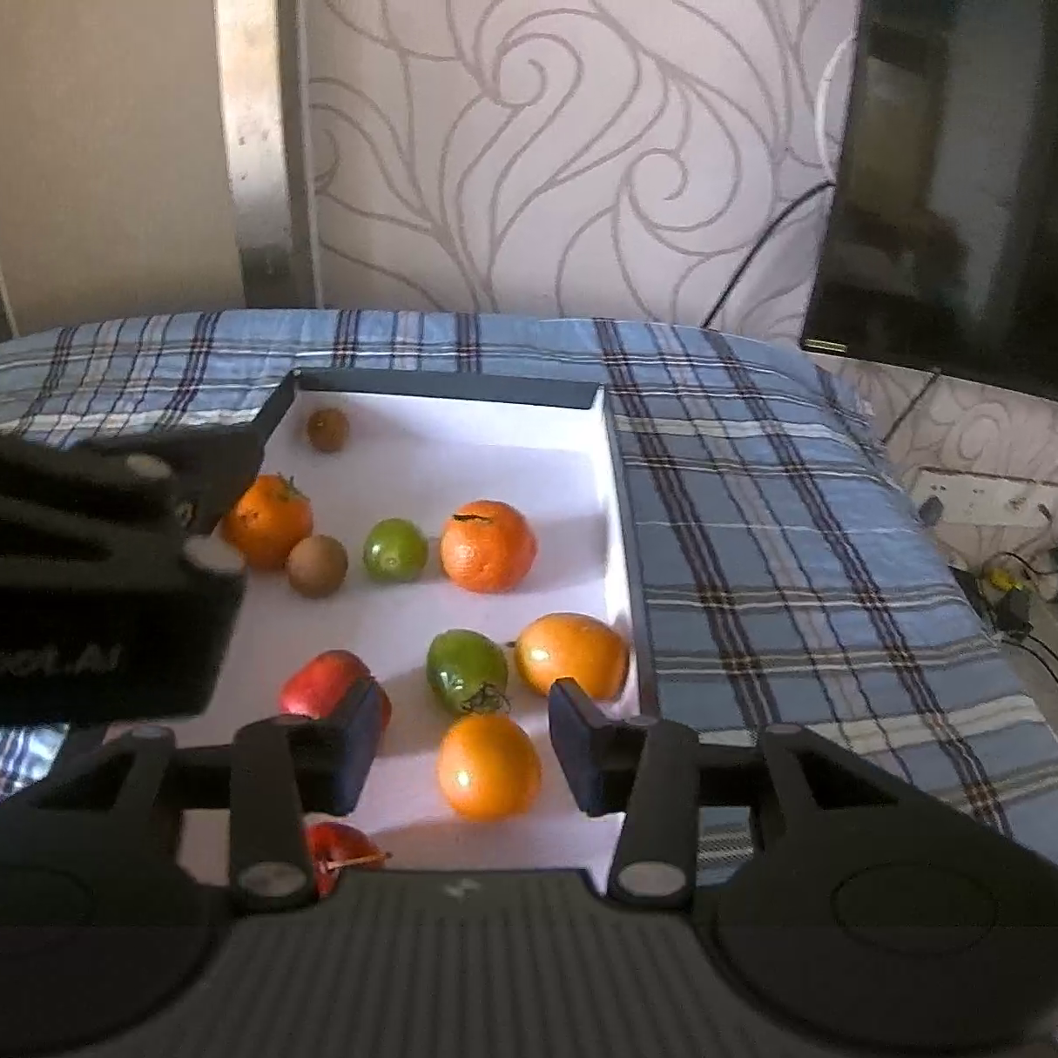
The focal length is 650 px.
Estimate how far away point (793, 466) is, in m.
0.341
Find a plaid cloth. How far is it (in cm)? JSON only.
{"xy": [799, 595], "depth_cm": 26.8}
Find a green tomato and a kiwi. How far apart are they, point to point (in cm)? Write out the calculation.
Green tomato: at (398, 548), depth ≈ 25.5 cm
Kiwi: at (315, 568), depth ≈ 25.0 cm
Offset in the image plane ≈ 3.3 cm
Depth offset = 25.5 - 25.0 = 0.5 cm
Distance = sqrt(offset in the image plane^2 + depth offset^2) = sqrt(3.3^2 + 0.5^2) = 3.3 cm
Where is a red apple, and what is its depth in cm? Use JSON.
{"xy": [315, 690], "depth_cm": 19.0}
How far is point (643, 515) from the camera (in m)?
0.309
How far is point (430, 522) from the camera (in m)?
0.297
